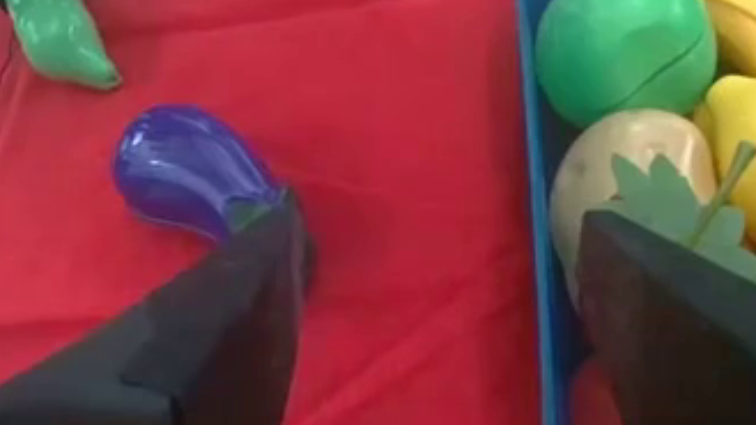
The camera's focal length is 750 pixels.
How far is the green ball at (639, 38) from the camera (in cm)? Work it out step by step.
Real size ≈ 4.8 cm
Edges: (533, 53), (713, 28)
Apparent size = √((713 - 533)² + (53 - 28)²) = 182 px
Distance from the camera = focal length × real size / apparent size = 750 × 4.8 / 182 = 19.8 cm
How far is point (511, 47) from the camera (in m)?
0.256
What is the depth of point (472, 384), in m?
0.193
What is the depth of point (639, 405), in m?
0.087
